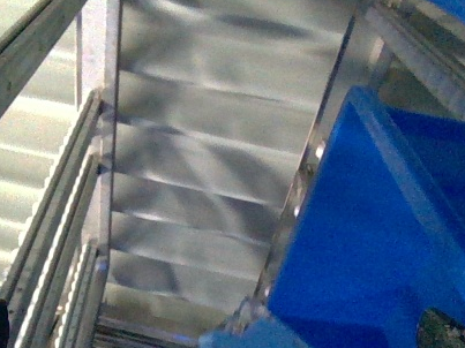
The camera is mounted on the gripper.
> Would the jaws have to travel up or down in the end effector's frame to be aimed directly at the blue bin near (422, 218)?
Move the gripper down.
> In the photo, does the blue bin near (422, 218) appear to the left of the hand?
Nope.
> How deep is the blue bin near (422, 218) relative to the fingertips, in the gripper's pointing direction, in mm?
That'd be 159 millimetres.
